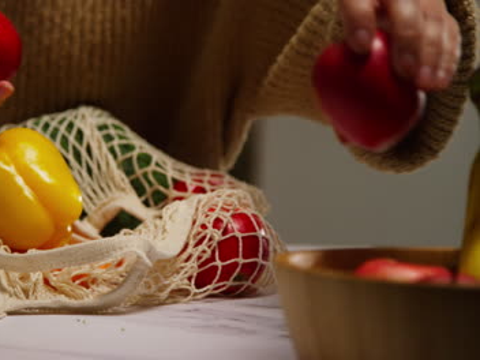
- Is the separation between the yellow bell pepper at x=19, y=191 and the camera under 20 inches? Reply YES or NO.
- NO
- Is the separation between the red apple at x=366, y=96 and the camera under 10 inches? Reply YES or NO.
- NO
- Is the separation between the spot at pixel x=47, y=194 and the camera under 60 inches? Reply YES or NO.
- YES
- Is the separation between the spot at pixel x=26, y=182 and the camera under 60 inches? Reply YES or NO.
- YES
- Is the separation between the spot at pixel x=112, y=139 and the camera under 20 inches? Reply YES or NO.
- NO
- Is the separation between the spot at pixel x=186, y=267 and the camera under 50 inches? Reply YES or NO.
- YES
